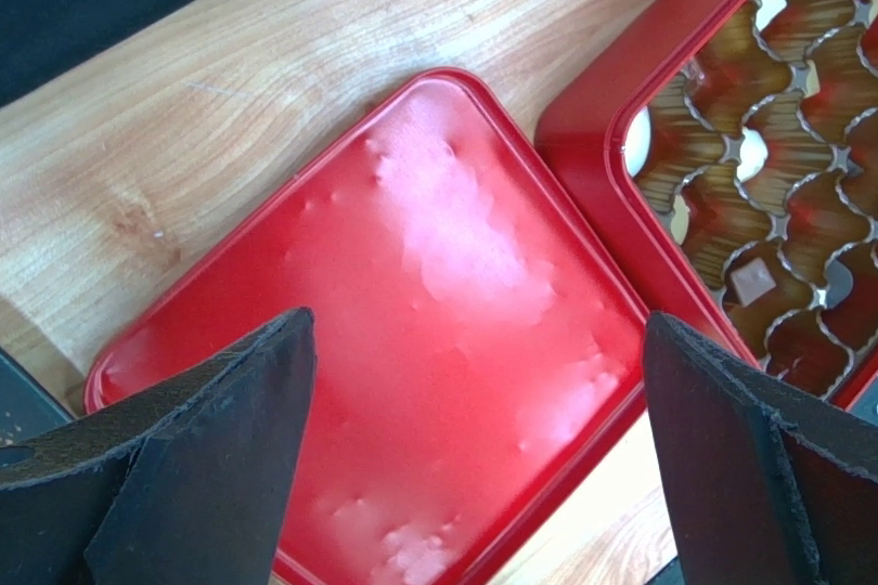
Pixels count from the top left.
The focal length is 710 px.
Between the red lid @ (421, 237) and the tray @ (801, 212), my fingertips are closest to the red lid.
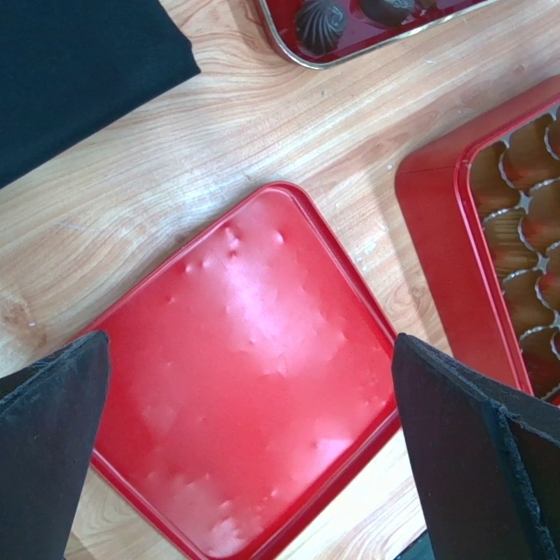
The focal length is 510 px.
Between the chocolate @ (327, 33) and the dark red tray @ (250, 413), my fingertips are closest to the dark red tray.
